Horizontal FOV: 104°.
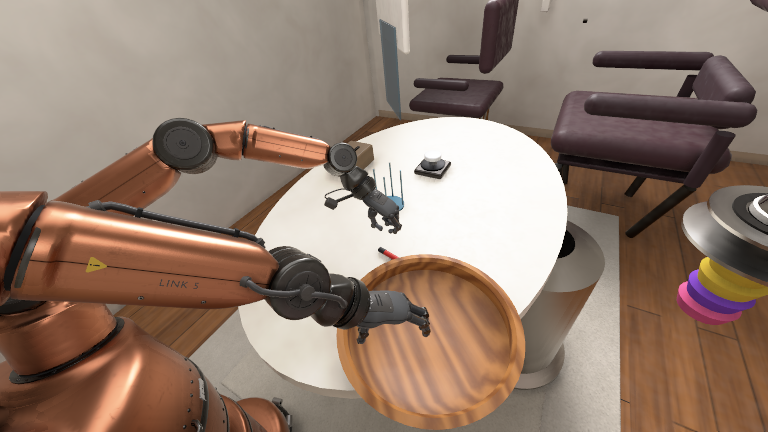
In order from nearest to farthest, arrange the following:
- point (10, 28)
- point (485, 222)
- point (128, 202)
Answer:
point (128, 202), point (485, 222), point (10, 28)

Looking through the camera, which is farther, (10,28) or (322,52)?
(322,52)

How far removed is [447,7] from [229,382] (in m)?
3.069

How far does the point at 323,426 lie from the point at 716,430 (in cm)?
142.8

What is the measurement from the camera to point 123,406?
46.3 cm

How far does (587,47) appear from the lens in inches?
89.50

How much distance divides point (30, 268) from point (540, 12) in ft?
9.790

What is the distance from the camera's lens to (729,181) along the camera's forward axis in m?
2.081

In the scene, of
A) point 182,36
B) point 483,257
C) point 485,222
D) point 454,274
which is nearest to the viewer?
point 454,274

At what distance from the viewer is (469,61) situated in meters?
2.356

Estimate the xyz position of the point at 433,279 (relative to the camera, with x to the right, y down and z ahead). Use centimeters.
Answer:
(12.7, 16.3, 76.9)

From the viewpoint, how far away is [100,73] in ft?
4.664

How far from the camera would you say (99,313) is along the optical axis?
543 mm

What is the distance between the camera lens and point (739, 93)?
1.183 m

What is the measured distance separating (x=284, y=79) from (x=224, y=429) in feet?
7.546

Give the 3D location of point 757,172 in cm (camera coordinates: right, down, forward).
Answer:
(264.4, -30.8, 212.5)

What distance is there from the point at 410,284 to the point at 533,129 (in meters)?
2.635

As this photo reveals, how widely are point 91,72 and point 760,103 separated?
3926 mm

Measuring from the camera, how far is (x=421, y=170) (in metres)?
1.194

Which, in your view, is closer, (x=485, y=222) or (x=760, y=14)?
(x=485, y=222)

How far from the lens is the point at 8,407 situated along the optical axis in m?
0.460

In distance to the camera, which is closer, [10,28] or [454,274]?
[454,274]

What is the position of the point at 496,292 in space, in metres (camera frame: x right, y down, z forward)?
(0.249, 0.169, 0.664)
